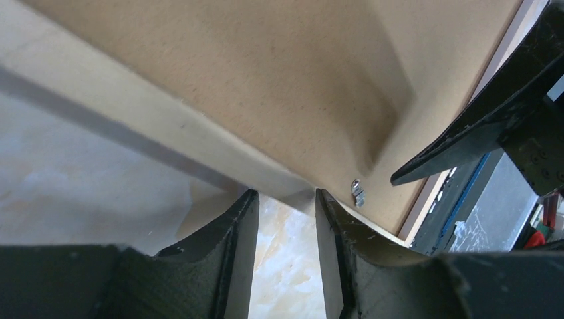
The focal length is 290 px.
The approach-axis offset between the TCP and the small metal clip at x=357, y=191 is 0.027 m.
The brown backing board at x=335, y=80 is located 0.068 m from the end effector's fingertips.
The side-to-side move that centers the gripper on the small metal clip at x=357, y=191 is 0.048 m right.
